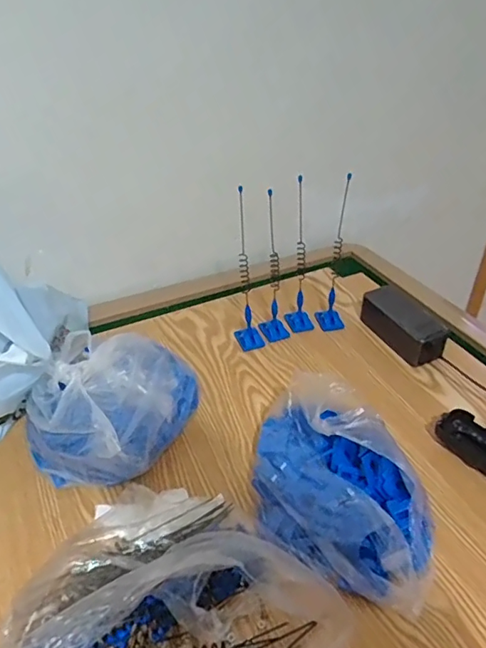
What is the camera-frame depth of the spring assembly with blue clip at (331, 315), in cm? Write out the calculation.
Edge pixels: (348, 173), (340, 330)
Real size across the view ~ 22.3 cm
Apparent size = sqrt((348 - 340)**2 + (330 - 173)**2) = 157 px
Focal length ~ 510 px
Depth = focal length * real size / apparent size = 510 * 22.3 / 157 = 72.4 cm
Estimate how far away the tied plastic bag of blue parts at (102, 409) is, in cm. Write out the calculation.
Edge pixels: (25, 405), (198, 405)
Real size across the view ~ 19.4 cm
Apparent size = 198 - 25 = 173 px
Depth = focal length * real size / apparent size = 510 * 19.4 / 173 = 57.2 cm
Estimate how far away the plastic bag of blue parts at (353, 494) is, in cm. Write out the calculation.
Edge pixels: (342, 383), (342, 590)
Real size across the view ~ 20.0 cm
Apparent size = 590 - 383 = 207 px
Depth = focal length * real size / apparent size = 510 * 20.0 / 207 = 49.3 cm
